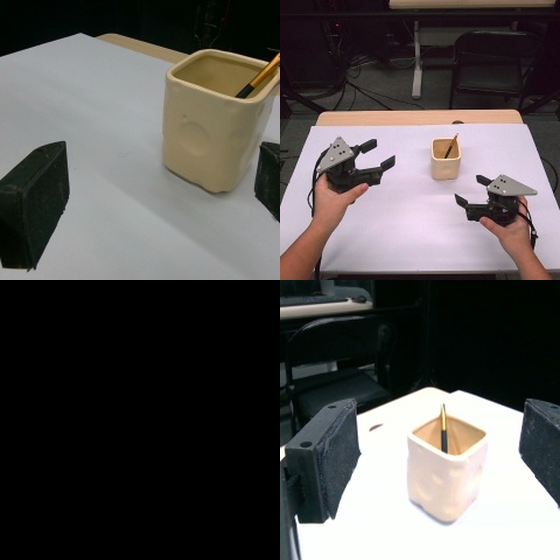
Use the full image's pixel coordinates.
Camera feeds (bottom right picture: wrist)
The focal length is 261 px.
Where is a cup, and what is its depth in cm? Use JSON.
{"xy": [445, 468], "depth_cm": 27.7}
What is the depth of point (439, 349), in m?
1.53
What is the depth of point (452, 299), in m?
1.36
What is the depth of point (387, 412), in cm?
60.4
